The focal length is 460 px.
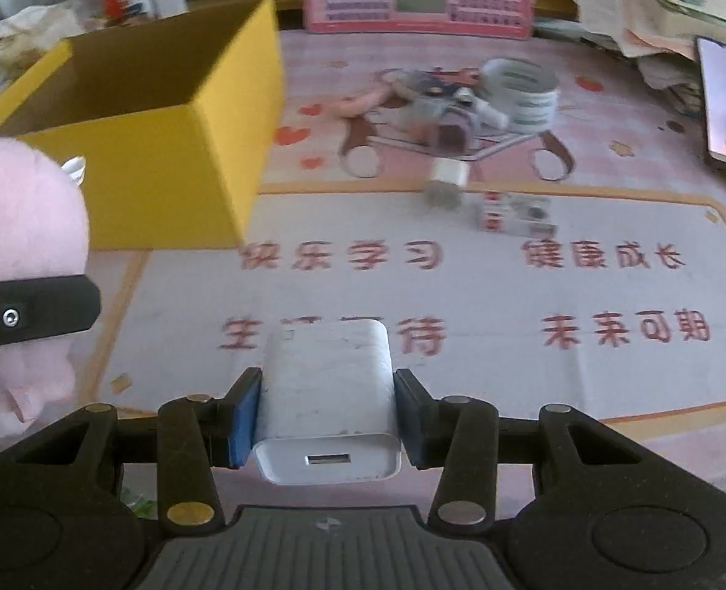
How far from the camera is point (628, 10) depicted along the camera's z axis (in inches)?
16.91

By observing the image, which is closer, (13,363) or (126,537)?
(126,537)

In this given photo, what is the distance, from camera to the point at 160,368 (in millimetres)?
261

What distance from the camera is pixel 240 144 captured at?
1.012 ft

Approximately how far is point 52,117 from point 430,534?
49.5cm

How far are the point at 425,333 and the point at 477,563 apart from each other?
0.225 meters

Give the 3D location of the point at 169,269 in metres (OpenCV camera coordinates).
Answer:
(-0.138, -0.018, 0.310)

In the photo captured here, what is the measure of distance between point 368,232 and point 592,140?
25.3cm

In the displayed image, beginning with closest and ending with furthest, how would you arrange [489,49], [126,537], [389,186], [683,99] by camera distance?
[126,537]
[389,186]
[683,99]
[489,49]

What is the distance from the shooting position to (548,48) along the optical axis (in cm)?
52.9

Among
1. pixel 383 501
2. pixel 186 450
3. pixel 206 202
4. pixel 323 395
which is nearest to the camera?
pixel 186 450

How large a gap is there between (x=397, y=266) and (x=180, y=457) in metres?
0.244

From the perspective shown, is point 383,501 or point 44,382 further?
point 383,501

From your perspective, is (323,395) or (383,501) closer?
(323,395)

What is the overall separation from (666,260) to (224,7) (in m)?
0.436

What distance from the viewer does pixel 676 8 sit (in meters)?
0.363

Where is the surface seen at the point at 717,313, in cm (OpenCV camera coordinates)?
(26.2, 1.8, 26.7)

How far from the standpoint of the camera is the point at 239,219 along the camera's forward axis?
309mm

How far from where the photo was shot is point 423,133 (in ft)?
1.209

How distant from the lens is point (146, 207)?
0.286 meters

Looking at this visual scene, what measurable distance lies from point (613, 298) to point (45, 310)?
312 mm

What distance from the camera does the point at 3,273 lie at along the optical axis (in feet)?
0.366

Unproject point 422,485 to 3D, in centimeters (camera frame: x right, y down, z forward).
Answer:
(3.1, 9.6, 21.7)
